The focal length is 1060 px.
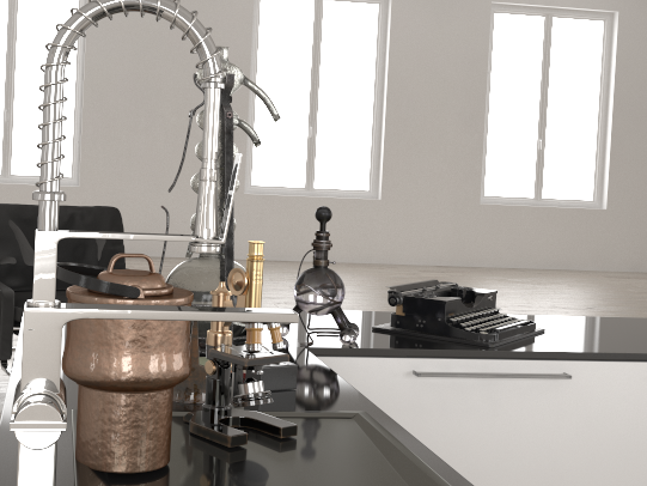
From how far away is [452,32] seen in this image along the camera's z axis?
539 inches

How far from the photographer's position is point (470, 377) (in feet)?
8.11

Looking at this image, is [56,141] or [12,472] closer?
[56,141]

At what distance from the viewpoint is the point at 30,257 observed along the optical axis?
584cm

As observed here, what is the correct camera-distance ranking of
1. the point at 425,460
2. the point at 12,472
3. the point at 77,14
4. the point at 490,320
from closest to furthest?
the point at 77,14 → the point at 12,472 → the point at 425,460 → the point at 490,320

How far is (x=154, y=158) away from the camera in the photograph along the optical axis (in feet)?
42.3

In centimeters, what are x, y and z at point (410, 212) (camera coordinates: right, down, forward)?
(112, -40, 1378)

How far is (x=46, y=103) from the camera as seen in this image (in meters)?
0.99

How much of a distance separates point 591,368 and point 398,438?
3.39ft

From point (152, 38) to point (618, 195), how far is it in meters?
6.53

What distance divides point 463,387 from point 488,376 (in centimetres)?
7

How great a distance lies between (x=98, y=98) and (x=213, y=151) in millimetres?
12041

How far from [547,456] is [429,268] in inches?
431

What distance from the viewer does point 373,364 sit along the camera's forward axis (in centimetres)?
241

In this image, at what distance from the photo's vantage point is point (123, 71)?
12.7 meters

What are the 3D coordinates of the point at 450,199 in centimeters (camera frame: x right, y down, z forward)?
(163, -57, 1389)

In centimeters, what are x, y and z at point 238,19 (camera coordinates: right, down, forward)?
(-106, -277, 1300)

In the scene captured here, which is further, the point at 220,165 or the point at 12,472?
the point at 220,165

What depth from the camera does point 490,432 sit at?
2496 millimetres

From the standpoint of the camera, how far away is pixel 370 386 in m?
2.42

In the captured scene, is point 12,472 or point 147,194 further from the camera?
point 147,194

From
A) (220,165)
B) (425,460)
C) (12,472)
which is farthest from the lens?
(220,165)

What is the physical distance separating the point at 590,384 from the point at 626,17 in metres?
12.6
